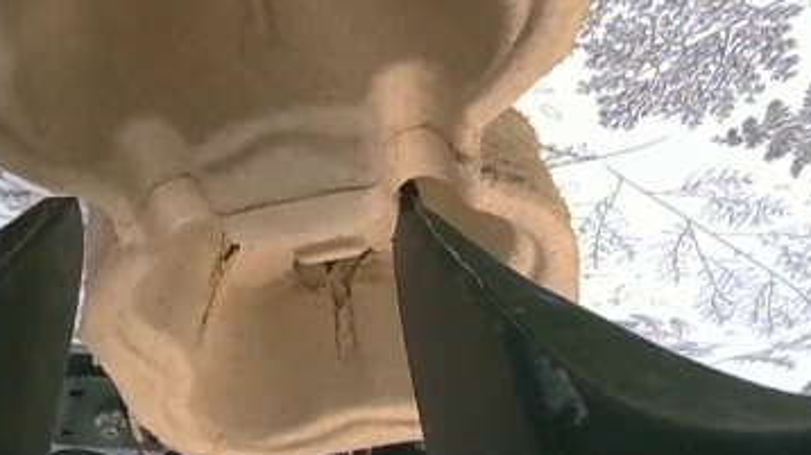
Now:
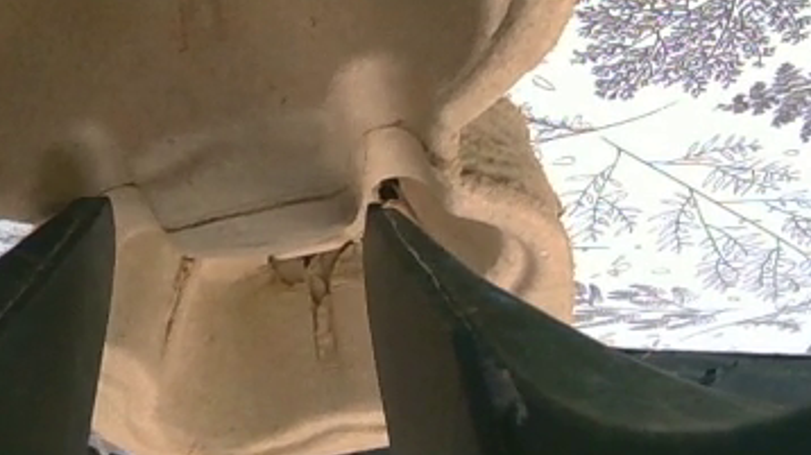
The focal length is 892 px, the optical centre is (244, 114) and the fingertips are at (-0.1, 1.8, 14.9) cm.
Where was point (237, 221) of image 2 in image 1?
[283, 207]
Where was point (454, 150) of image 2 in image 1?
[476, 148]
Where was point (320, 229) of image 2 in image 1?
[355, 220]
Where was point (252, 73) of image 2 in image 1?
[301, 74]
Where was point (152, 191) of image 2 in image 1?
[208, 178]
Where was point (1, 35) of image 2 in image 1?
[82, 35]
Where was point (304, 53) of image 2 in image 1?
[347, 58]
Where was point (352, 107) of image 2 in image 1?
[387, 108]
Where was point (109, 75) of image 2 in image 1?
[174, 73]
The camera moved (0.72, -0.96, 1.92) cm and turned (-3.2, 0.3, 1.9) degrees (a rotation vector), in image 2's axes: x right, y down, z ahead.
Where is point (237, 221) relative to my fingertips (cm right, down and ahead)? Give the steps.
In image 1: (283, 207)
Lens distortion: small
Corrected for the turn = (283, 207) rotated by (3.2, -0.3, -1.9) degrees = (280, 156)
Shift in y = 156 - 221 = -65 px
Pixels from centre = 156 - 114 = 42 px
Depth = (focal length * move down - pixels from centre * move ahead) / shift = (892 * (-0.96) - 42 * 1.92) / (-65) = (-856.32 - 80.64) / (-65) = -936.96 / (-65) = 14.4 cm
Right of the camera = (x - centre x) * depth / focal length = (237 - 244) * 14.4 / 892 = -0.1 cm
Down from the camera = (y - centre y) * depth / focal length = (221 - 114) * 14.4 / 892 = 1.7 cm
From the fingertips = (right, down, depth) - fingertips = (-0.1, 1.7, 14.4) - (-0.1, 1.8, 14.9) = (0.0, -0.1, -0.5) cm
Between the fingers? yes
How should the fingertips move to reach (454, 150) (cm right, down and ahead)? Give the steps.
In image 1: (476, 148)
Lens distortion: small
Corrected for the turn = (476, 148) rotated by (3.2, -0.3, -1.9) degrees = (471, 91)
Shift in y = 91 - 150 = -59 px
Pixels from centre = 91 - 114 = -23 px
Depth = (focal length * move down - pixels from centre * move ahead) / shift = (892 * (-0.96) - (-23) * 1.92) / (-59) = (-856.32 - (-44.16)) / (-59) = -812.16 / (-59) = 13.8 cm
Right of the camera = (x - centre x) * depth / focal length = (454 - 244) * 13.8 / 892 = 3.2 cm
Down from the camera = (y - centre y) * depth / focal length = (150 - 114) * 13.8 / 892 = 0.6 cm
From the fingertips = (right, down, depth) - fingertips = (3.2, 0.6, 13.8) - (-0.1, 1.8, 14.9) = (3.3, -1.2, -1.1) cm
Between the fingers? maybe
